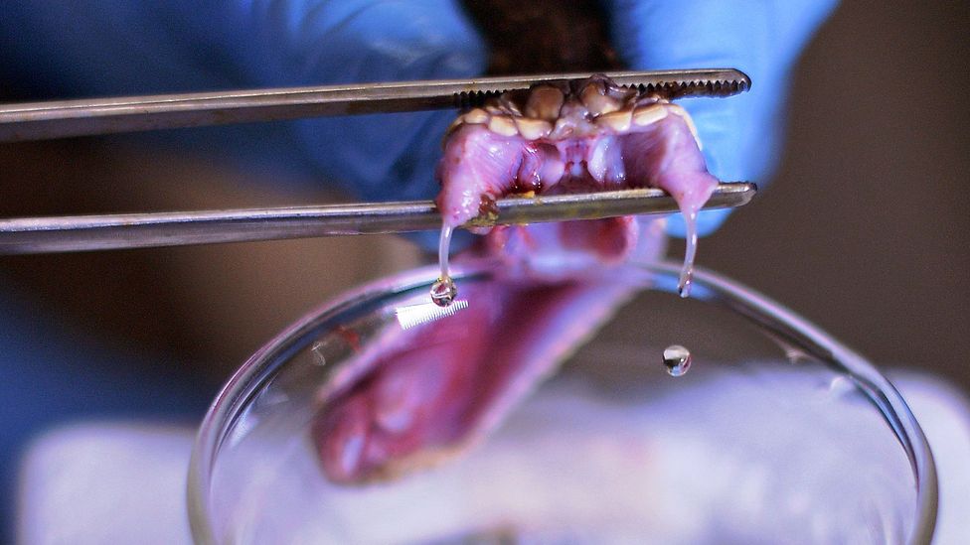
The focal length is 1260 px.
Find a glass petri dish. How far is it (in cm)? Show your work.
Position in the image: (587, 436)
Edges: (194, 448), (915, 430)
Apparent span = sqrt((915 - 194)^2 + (448 - 430)^2) = 721 px
Real span ≈ 6.8 cm
Distance = focal length * real span / apparent span = 1260 * 6.8 / 721 = 11.9 cm
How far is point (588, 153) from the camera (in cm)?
10.7
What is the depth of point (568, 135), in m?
0.10
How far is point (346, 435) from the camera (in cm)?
11.6
